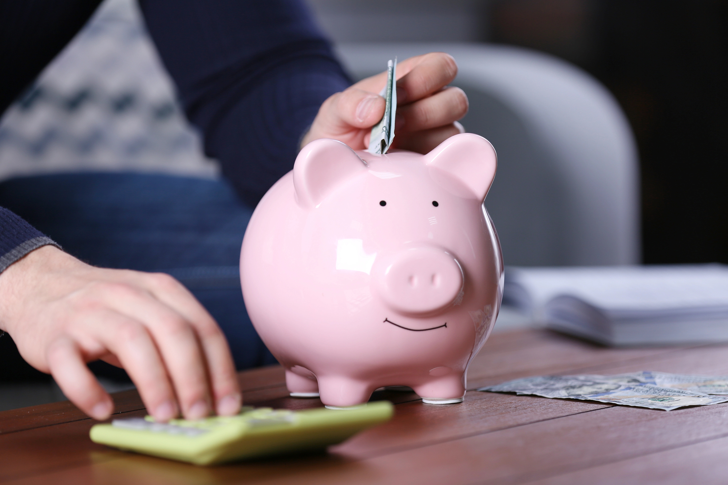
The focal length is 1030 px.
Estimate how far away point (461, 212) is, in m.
0.62
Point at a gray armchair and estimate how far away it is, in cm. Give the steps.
Position in the image: (541, 150)
Endpoints: (440, 43), (639, 257)
Span in the image = sqrt((639 - 440)^2 + (257 - 43)^2) = 292 px
Physical span: about 45.7 cm
Distance from the camera = focal length * physical span / span in the image = 1030 * 45.7 / 292 = 161.2 cm
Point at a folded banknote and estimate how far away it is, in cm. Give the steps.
Position in the image: (389, 114)
Endpoints: (378, 154), (396, 58)
Span in the image = sqrt((396 - 378)^2 + (154 - 58)^2) = 98 px
Physical span: about 6.4 cm
Distance from the camera = focal length * physical span / span in the image = 1030 * 6.4 / 98 = 67.3 cm
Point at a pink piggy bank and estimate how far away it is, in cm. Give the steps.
Position in the image: (375, 269)
Endpoints: (288, 389), (476, 135)
Span in the image = sqrt((476 - 288)^2 + (389 - 135)^2) = 316 px
Physical span: about 18.9 cm
Distance from the camera = focal length * physical span / span in the image = 1030 * 18.9 / 316 = 61.6 cm
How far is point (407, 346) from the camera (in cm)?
61.1
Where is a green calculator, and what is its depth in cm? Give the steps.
Position in the image: (241, 433)
Endpoints: (94, 442), (391, 413)
Span in the image = sqrt((391 - 94)^2 + (442 - 413)^2) = 298 px
Physical span: about 15.1 cm
Distance from the camera = focal length * physical span / span in the image = 1030 * 15.1 / 298 = 52.2 cm
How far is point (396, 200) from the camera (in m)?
0.60
